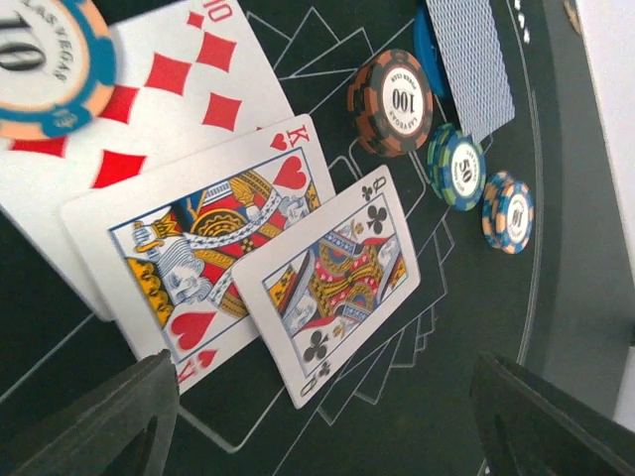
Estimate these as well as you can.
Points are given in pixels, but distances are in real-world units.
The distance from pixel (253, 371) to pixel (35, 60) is 10.3 centimetres.
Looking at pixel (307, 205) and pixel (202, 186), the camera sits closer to pixel (202, 186).
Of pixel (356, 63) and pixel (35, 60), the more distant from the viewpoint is pixel (356, 63).
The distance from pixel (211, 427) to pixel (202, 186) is 7.4 centimetres.
